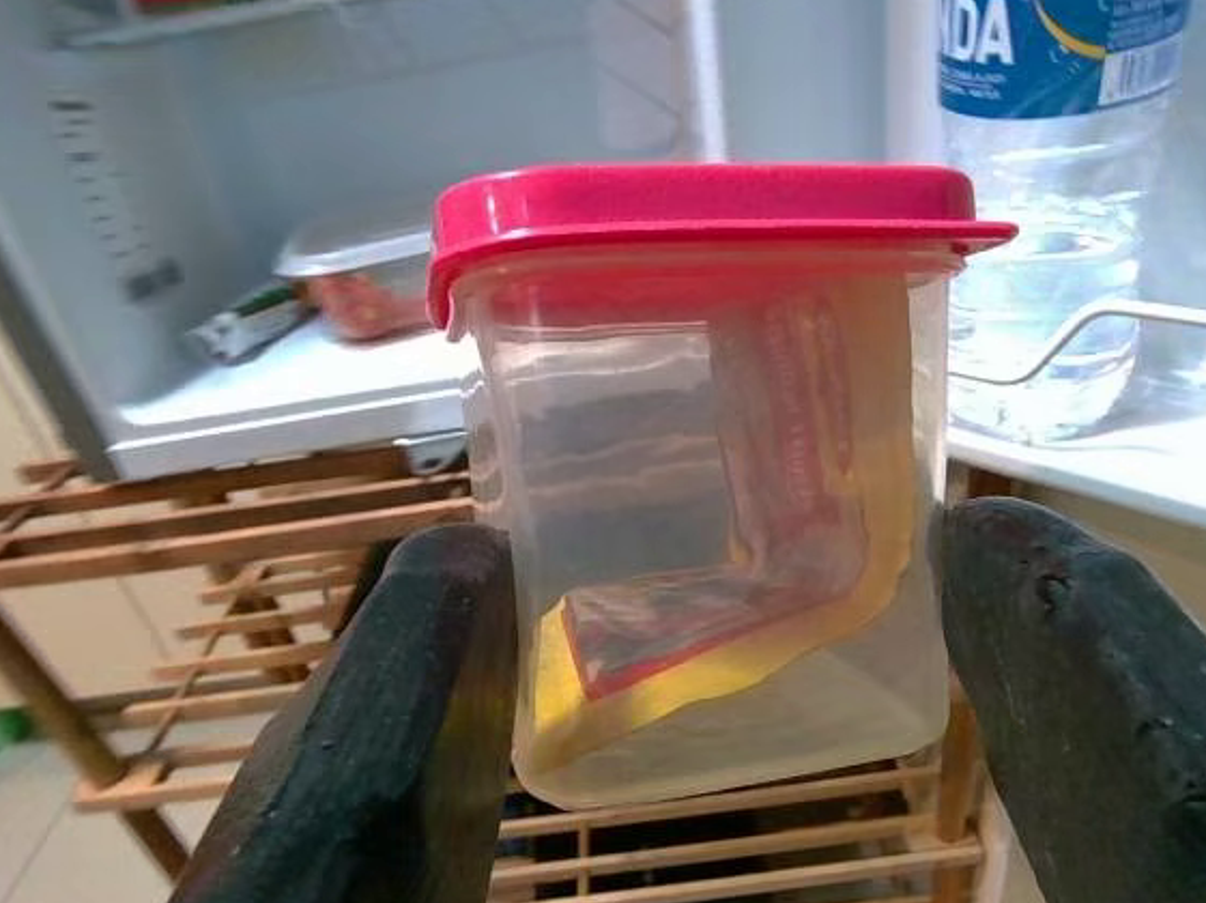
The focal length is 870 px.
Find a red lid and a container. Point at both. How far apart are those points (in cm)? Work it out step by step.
Red lid: at (540, 207), depth ≈ 8.5 cm
Container: at (783, 375), depth ≈ 10.1 cm
Difference across the image ≈ 3.0 cm
Depth difference = 10.1 - 8.5 = 1.6 cm
Distance = √(difference across the image² + depth difference²) = √(3.0² + 1.6²) = 3.4 cm
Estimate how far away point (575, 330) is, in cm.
9.4
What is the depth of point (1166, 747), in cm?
5.9
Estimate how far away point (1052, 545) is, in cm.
8.3
